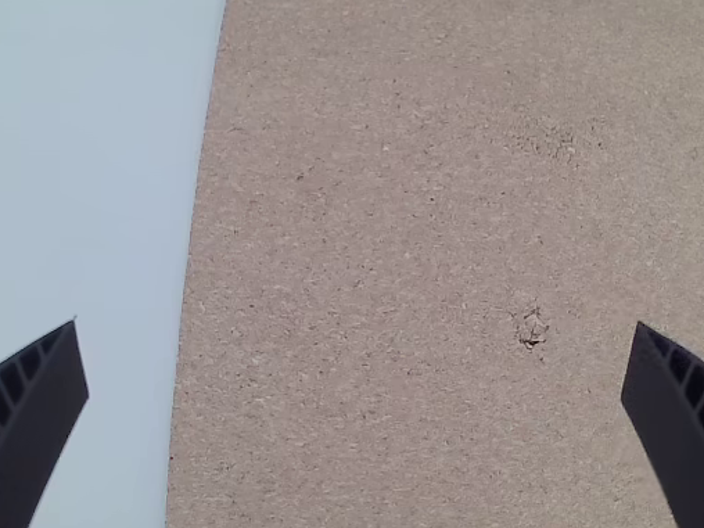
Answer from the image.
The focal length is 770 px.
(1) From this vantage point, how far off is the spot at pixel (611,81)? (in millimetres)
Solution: 283 mm
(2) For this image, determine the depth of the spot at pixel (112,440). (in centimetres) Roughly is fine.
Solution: 25 cm
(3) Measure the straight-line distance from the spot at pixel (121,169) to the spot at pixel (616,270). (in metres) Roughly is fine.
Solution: 0.18 m
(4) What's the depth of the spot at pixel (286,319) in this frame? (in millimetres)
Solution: 257 mm
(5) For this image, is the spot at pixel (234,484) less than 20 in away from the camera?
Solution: Yes
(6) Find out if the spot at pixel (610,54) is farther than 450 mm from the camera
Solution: No
